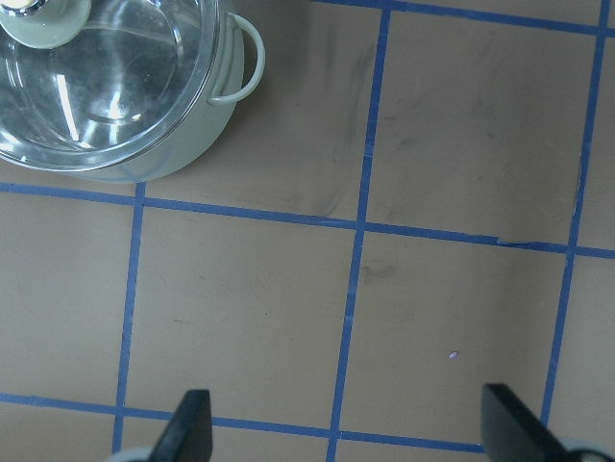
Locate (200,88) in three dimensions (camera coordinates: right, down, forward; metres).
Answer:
(-0.087, -0.108, 0.341)

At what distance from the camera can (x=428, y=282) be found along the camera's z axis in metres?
0.494

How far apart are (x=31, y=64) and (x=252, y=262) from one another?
0.275 m

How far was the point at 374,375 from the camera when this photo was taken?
0.501m

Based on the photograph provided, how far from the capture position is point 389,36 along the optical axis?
474 millimetres

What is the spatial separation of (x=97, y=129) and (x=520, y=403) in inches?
15.85

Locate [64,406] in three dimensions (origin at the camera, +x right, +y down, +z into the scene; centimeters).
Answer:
(-28.2, 20.3, 50.2)

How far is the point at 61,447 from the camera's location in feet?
1.656

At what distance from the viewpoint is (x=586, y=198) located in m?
0.488

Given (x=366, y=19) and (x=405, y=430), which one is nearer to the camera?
(x=366, y=19)

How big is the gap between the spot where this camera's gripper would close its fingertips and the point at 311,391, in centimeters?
36.4

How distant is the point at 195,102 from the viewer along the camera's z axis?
0.344m

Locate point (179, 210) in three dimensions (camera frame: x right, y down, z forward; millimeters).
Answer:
(-147, -19, 486)

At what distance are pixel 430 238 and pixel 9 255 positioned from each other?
1.529 feet

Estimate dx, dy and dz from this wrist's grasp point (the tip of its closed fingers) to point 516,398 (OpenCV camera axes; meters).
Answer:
(0.051, -0.008, -0.025)

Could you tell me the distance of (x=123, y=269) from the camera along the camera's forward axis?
490 millimetres

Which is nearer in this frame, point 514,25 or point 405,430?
point 514,25

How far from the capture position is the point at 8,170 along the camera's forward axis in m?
0.481

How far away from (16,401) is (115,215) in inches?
9.61

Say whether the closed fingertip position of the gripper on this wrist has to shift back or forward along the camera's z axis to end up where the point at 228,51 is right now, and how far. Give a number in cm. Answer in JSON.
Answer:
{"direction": "forward", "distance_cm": 19.7}

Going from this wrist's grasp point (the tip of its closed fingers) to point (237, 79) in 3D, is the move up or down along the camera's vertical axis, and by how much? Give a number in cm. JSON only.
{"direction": "up", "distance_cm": 19.6}

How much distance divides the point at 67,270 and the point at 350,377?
13.22 inches

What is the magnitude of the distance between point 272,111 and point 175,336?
27.1cm

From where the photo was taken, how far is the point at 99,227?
0.486 m
